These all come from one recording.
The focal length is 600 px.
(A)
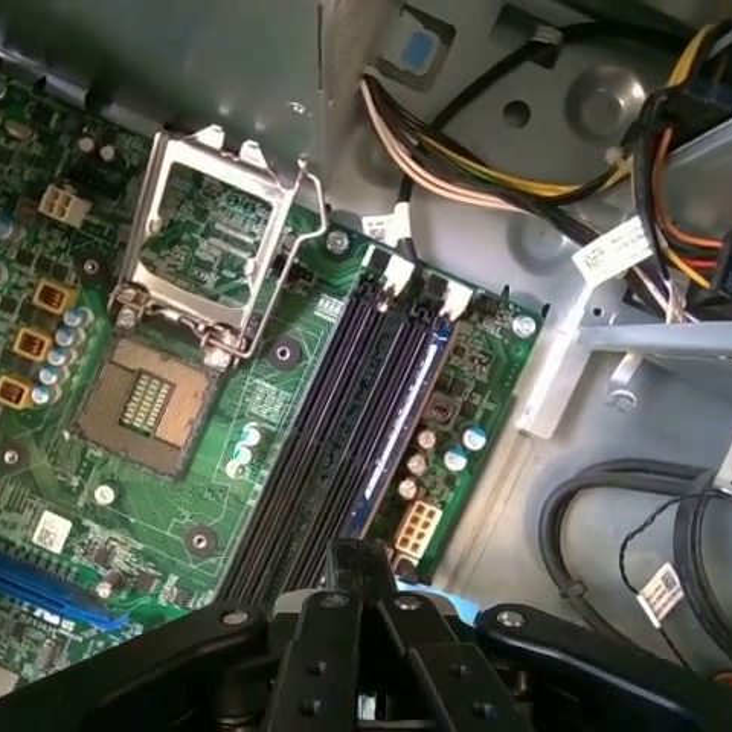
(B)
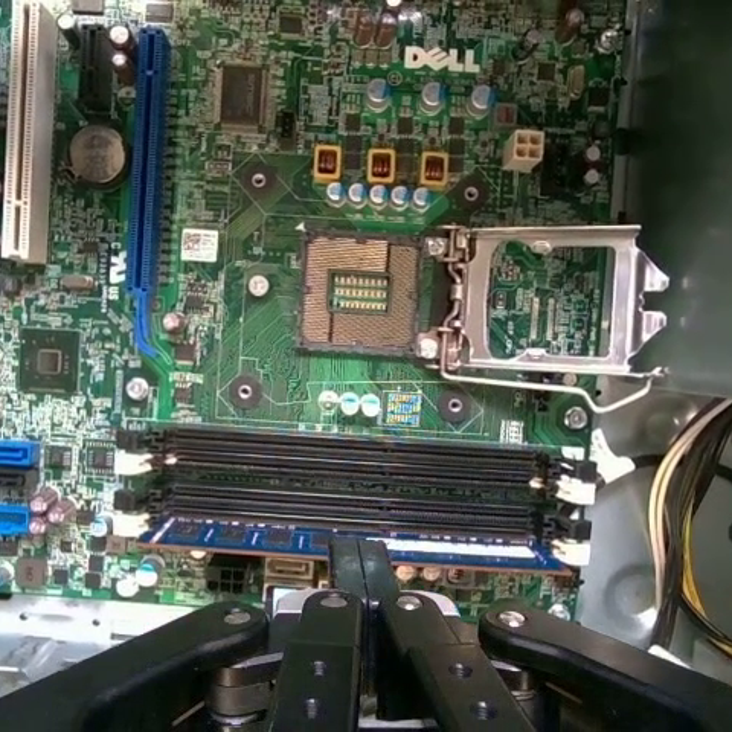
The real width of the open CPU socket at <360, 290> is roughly 40 millimetres.
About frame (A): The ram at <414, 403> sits 187 millimetres from the camera.
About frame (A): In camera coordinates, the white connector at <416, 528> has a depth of 208 millimetres.
